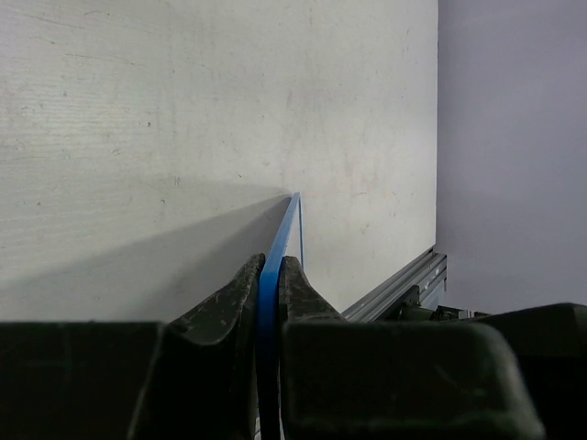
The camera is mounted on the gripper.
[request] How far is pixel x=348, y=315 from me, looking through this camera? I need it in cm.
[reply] 51 centimetres
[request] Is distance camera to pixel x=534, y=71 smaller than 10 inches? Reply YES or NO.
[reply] NO
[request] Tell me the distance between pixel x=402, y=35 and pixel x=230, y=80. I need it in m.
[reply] 0.41 metres
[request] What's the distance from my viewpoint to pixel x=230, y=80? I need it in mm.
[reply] 309 millimetres
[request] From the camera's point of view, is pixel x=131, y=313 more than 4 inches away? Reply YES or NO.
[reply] YES
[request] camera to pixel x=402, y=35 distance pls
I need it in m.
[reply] 0.58 metres
